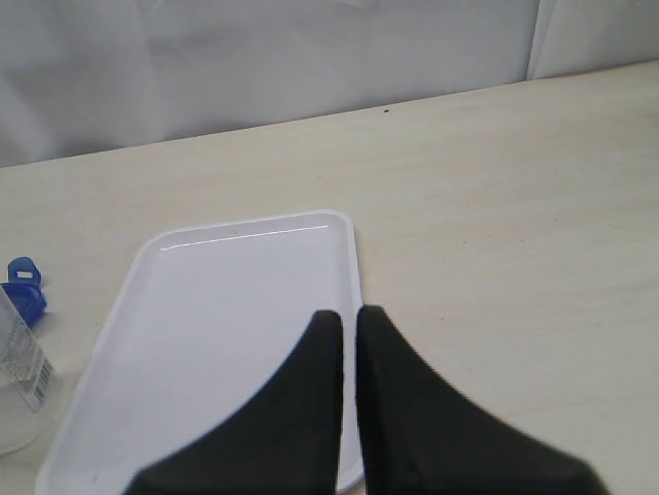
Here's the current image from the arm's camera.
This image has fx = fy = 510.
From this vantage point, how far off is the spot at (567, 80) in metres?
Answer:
0.641
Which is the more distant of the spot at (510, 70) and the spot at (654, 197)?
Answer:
spot at (510, 70)
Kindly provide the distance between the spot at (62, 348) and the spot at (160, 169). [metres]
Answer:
0.272
